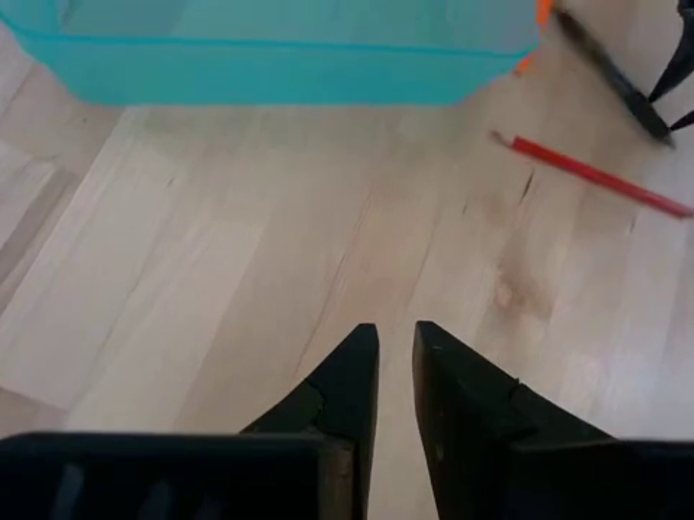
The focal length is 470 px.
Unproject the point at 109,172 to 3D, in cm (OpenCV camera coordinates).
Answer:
(-12.6, -4.6, 24.8)

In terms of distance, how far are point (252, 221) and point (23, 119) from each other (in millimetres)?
127

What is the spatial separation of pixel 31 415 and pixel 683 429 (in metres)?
0.400

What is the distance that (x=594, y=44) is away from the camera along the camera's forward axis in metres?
0.358

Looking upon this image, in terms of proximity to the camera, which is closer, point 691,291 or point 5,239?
point 5,239

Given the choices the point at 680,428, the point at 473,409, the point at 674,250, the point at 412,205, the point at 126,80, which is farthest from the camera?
the point at 674,250

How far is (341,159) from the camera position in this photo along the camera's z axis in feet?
0.936

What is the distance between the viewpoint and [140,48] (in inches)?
7.72

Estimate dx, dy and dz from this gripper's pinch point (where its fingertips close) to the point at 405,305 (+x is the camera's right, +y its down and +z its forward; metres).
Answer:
(0.024, 0.007, 0.171)

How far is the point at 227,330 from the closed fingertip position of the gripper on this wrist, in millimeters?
162

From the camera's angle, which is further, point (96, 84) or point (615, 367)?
point (615, 367)

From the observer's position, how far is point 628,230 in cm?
33.5

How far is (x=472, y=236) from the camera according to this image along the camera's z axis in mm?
300

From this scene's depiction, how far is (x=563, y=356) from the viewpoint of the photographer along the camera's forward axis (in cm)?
30.3

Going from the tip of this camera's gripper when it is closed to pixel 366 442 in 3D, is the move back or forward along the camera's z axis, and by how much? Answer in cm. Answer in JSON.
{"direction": "back", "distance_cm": 4.1}

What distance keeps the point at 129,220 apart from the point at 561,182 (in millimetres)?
279

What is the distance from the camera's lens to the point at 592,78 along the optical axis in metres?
0.351

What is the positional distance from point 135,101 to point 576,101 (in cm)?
29.9

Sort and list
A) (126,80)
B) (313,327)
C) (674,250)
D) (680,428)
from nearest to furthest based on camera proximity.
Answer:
(126,80)
(313,327)
(680,428)
(674,250)

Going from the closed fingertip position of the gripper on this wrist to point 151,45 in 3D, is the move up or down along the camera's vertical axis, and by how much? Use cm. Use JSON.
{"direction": "up", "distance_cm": 11.0}

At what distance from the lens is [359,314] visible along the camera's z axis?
10.70 inches

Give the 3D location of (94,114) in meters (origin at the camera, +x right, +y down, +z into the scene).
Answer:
(-0.135, -0.078, 0.251)

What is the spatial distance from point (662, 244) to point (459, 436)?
0.344 m

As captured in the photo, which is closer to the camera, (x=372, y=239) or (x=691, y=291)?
(x=372, y=239)

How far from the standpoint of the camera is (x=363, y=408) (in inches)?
2.63

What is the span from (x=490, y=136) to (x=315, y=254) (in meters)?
0.149

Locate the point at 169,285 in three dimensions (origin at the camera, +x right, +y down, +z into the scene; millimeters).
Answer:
(-94, 13, 247)
